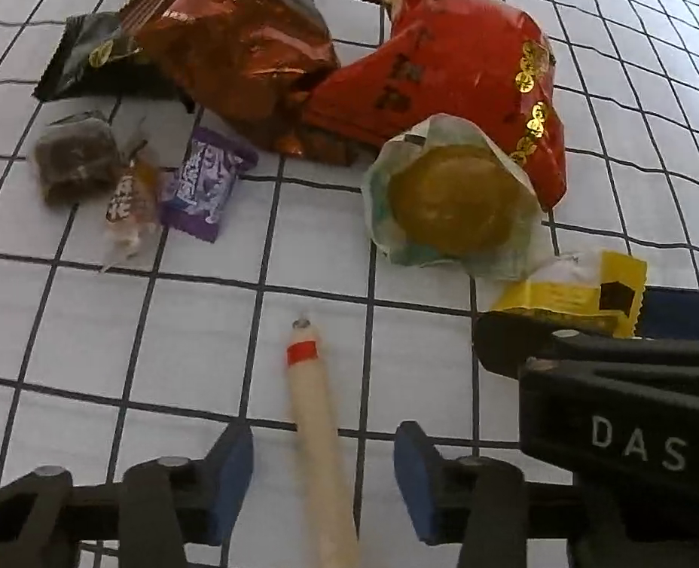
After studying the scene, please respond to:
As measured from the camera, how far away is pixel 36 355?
16.9 cm

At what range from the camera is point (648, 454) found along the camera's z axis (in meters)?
0.077

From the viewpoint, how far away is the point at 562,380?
0.325 ft

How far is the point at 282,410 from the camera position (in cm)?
17.5

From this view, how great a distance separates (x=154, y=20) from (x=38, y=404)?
0.423ft

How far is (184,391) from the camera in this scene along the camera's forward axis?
173 millimetres

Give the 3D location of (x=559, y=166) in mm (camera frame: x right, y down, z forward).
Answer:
(85, -48, 213)

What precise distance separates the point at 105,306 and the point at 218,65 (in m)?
0.091

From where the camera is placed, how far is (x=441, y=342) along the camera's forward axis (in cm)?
19.6

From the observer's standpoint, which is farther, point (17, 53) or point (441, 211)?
point (17, 53)

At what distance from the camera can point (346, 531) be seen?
0.511ft

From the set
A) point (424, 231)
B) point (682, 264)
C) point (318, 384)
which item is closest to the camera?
point (318, 384)

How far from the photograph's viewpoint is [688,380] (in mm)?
80

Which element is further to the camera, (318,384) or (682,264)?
(682,264)

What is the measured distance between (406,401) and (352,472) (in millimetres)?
30

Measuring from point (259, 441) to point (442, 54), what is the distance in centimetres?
14.7

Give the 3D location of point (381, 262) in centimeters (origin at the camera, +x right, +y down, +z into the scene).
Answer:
(1.2, -0.8, 20.7)

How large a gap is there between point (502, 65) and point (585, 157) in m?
0.087

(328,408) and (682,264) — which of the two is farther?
(682,264)

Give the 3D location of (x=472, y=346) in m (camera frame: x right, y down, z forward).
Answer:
(0.044, 0.022, 0.196)

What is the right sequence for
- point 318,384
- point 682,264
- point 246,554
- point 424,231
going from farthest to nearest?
point 682,264, point 424,231, point 318,384, point 246,554

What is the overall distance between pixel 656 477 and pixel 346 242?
0.150 m

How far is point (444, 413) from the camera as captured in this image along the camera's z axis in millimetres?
184
